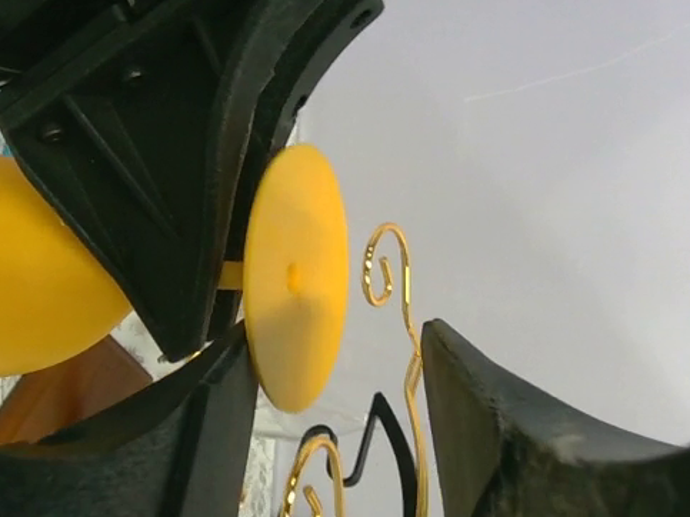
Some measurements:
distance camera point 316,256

Around 16.9 cm

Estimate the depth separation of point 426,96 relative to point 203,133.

Around 61.9 cm

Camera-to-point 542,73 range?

Around 70.7 cm

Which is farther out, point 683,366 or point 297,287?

Point 683,366

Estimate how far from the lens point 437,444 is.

Around 12.8 cm

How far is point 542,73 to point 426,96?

Around 15.1 cm

